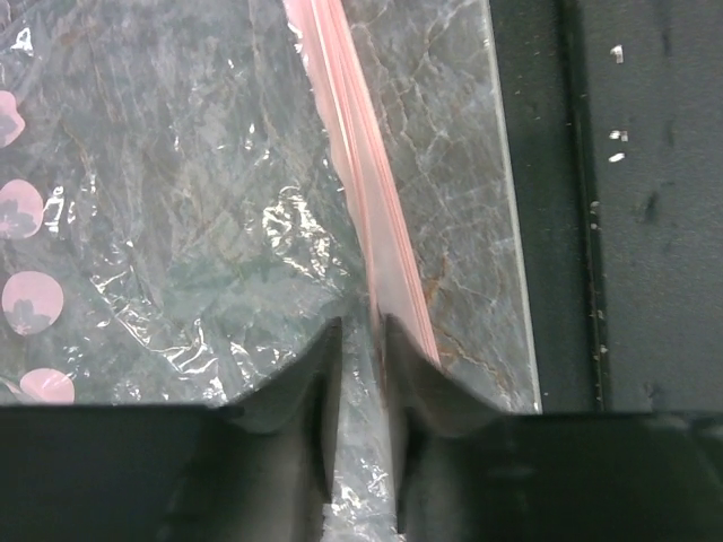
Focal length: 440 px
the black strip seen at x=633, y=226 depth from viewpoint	12 cm
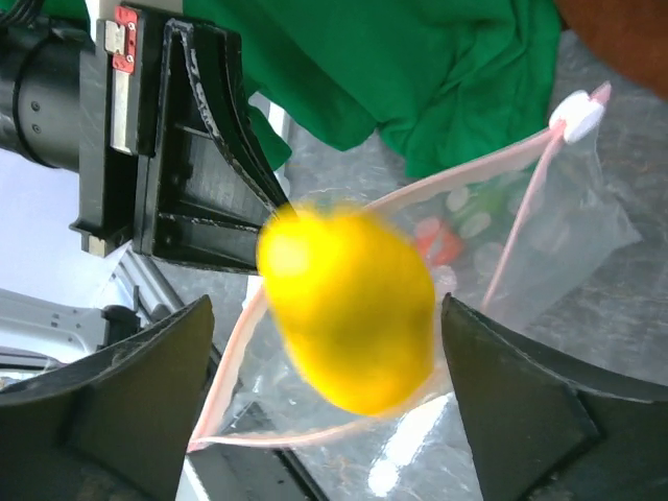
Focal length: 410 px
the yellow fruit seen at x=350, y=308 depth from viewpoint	14 cm
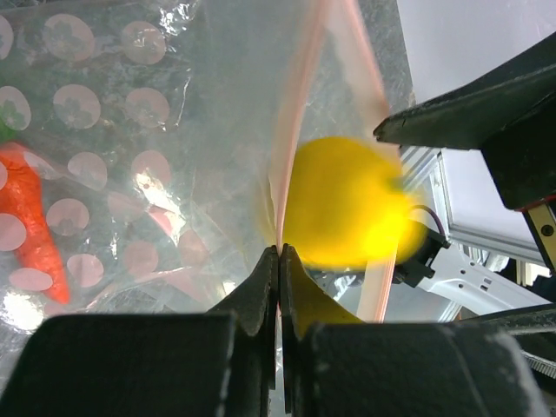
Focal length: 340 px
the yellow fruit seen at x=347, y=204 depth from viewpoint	16 cm
